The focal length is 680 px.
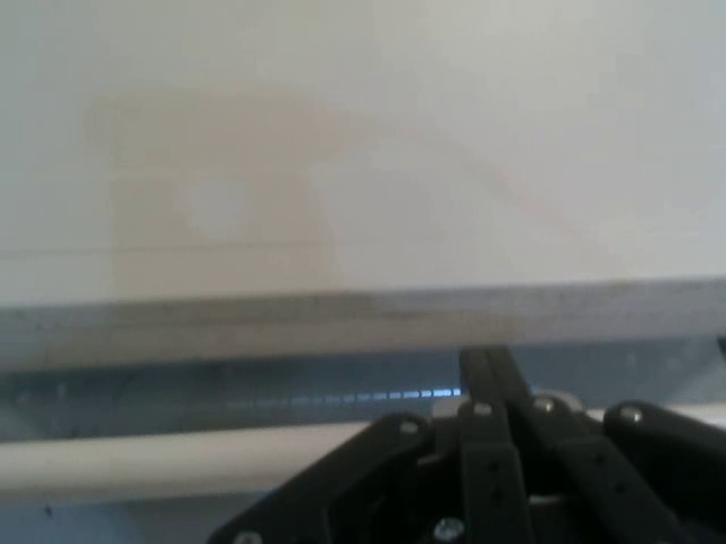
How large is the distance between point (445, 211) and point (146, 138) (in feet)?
0.394

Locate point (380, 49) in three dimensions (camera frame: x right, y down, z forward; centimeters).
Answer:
(0.7, -9.6, 29.8)

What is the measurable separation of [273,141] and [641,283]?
0.152m

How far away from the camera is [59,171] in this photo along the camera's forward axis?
0.860 ft

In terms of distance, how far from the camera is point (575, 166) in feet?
0.913

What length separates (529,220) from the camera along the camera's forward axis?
266mm

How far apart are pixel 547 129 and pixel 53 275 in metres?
0.199

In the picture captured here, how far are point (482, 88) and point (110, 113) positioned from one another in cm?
15.3

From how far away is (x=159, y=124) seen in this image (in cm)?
27.4

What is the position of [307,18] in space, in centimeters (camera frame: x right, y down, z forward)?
(-2.4, -11.0, 30.1)

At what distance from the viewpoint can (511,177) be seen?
0.899ft

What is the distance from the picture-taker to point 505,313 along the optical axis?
26.5cm

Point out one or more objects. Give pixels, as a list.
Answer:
- white handle bar (148, 460)

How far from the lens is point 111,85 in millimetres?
280

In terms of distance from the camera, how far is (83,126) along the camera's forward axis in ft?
0.891
